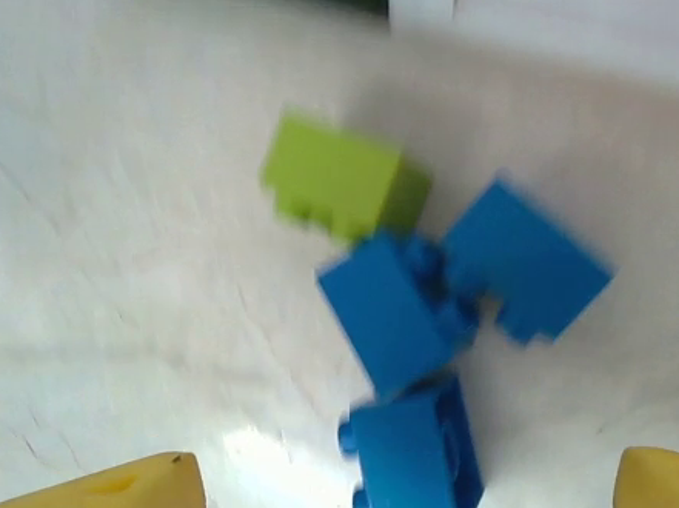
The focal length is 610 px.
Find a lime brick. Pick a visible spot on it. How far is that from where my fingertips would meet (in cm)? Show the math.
Where the fingertips would meet: pixel (407, 482), depth ≈ 9.3 cm
Lime brick: pixel (341, 176), depth ≈ 13.6 cm
Ahead = object depth - fingertip depth = 13.6 - 9.3 = 4.3 cm
Right of the fingertips ≈ -1.4 cm
Down from the fingertips ≈ -5.3 cm
Distance = √(ahead² + right² + down²) = √(4.3² + (-1.4)² + (-5.3)²) = 7.0 cm
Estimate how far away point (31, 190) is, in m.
0.20
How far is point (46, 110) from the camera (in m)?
0.20
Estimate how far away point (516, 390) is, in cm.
15.4
